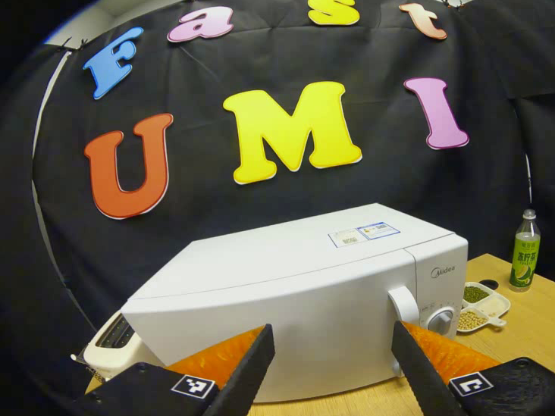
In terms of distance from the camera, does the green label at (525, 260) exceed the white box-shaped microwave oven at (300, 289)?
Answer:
Yes
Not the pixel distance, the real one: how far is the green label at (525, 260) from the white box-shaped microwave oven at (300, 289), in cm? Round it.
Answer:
52 cm
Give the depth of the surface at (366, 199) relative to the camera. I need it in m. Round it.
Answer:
0.66 m
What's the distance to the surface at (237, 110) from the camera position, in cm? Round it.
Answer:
64 cm
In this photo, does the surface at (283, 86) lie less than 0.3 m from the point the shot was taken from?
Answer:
No
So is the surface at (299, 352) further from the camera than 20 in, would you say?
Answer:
No
